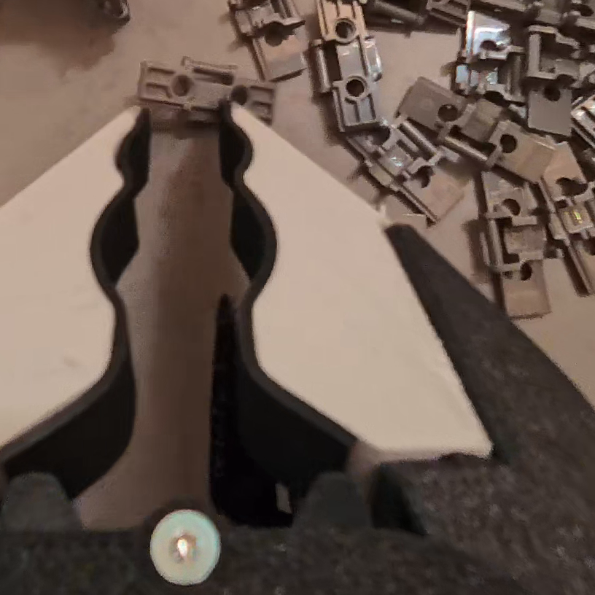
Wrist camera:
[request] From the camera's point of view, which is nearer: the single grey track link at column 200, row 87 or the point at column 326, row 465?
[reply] The point at column 326, row 465, by the look of it.
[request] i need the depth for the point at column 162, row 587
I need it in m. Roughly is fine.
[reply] 0.06 m, roughly.
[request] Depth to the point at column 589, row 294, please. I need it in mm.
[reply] 169 mm.
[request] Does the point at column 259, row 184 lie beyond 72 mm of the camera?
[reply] yes
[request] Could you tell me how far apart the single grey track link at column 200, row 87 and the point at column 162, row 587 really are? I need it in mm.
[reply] Roughly 125 mm.
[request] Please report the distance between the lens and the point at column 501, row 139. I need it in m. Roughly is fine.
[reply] It's about 0.16 m away.
